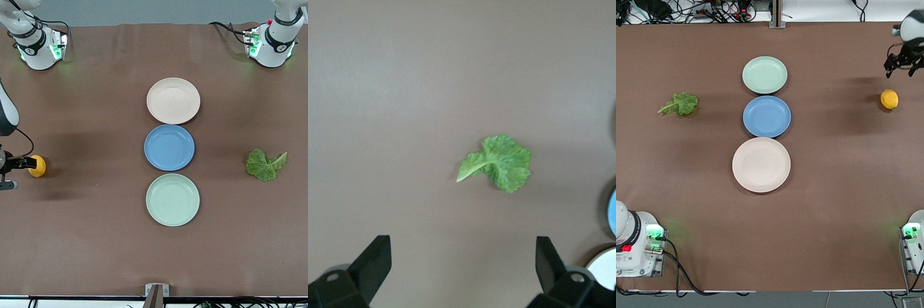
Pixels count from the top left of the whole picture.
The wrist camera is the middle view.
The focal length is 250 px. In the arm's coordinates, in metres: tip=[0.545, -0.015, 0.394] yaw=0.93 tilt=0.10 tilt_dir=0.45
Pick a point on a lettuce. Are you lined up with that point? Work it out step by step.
Lettuce: at (498, 164)
Where the gripper would land: (458, 161)
Error right in the picture: about 0.085 m
Error up in the picture: about -0.007 m
Picture right, in the arm's axes = (cos(yaw), sin(yaw)) = (cos(0.93), sin(0.93)) = (0.598, 0.802)
Picture up, in the arm's axes = (-sin(yaw), cos(yaw)) = (-0.802, 0.598)
Move = error right * picture right + error up * picture up = 0.085 * (0.598, 0.802) + (-0.007) * (-0.802, 0.598) = (0.056, 0.064) m
New position = tip + move = (0.545, -0.015) + (0.056, 0.064) = (0.601, 0.049) m
Distance to move = sqrt(0.056^2 + 0.064^2) = 0.085 m
Lined up (within 0.02 m)? 0.085 >= 0.02, so no
